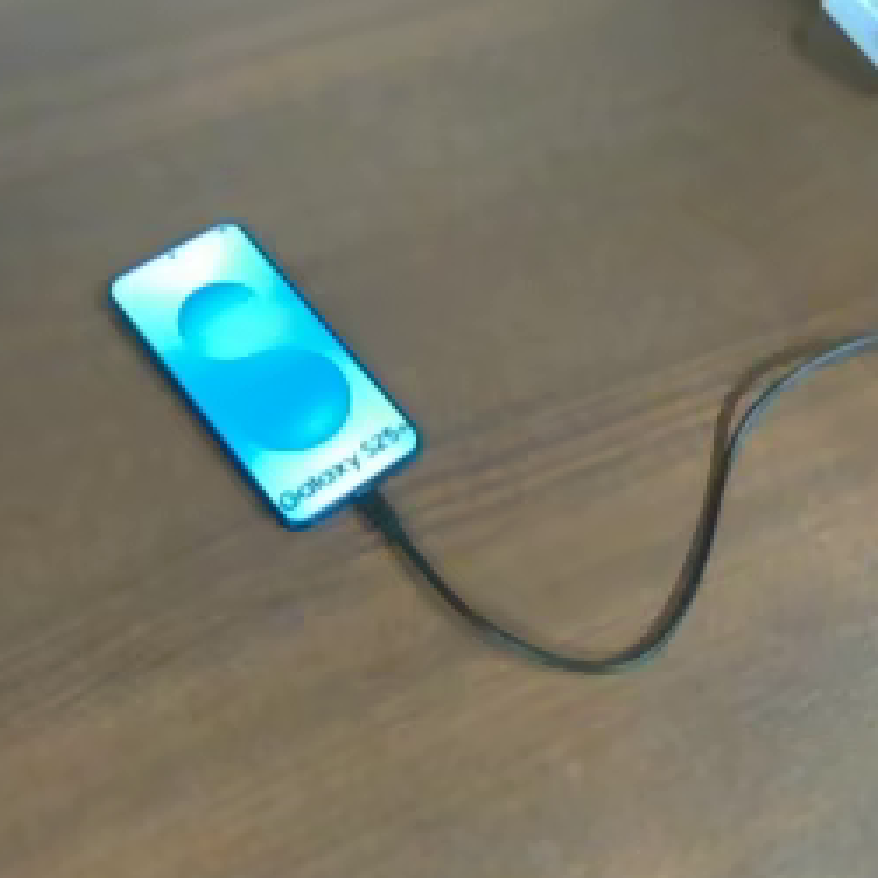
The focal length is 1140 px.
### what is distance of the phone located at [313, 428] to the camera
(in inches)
20.3 in.

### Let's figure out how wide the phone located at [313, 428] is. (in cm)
7.3 cm.

